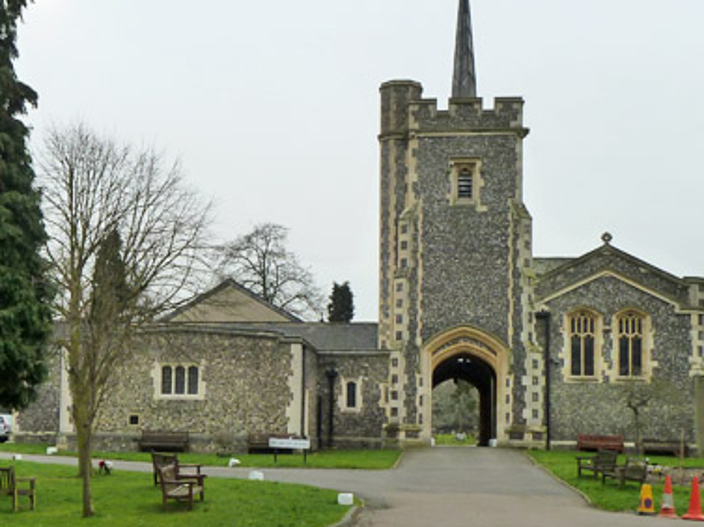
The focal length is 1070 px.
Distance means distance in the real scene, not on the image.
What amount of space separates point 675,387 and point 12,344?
84.8 feet

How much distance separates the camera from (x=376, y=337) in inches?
1758

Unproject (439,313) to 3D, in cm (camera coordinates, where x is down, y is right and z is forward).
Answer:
(191, 337, 4183)

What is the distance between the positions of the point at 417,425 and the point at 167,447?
9.46m

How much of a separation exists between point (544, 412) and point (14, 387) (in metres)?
22.2

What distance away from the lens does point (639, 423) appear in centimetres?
4009

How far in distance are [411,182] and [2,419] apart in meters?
24.9

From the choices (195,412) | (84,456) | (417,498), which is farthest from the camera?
(195,412)

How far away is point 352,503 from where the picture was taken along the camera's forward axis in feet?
66.5

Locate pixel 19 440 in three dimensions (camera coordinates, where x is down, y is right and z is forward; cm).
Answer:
(726, -1363, 4305)

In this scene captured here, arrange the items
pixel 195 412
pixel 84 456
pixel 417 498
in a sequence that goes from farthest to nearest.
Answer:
pixel 195 412, pixel 417 498, pixel 84 456

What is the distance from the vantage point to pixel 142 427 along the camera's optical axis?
39.1 m

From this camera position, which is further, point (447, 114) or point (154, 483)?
point (447, 114)

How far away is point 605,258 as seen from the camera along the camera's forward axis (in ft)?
140

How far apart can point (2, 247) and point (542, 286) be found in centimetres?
2344

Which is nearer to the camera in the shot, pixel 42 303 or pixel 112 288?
pixel 112 288

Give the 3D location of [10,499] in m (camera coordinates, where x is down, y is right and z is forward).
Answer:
(4.49, -6.48, 19.90)

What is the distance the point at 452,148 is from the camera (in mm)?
42883

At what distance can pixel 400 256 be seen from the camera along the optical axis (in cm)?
4215

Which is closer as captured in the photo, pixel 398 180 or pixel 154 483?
pixel 154 483

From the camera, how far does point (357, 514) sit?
1920 cm

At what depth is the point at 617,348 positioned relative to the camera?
4220 cm

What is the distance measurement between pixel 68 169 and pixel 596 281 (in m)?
23.2
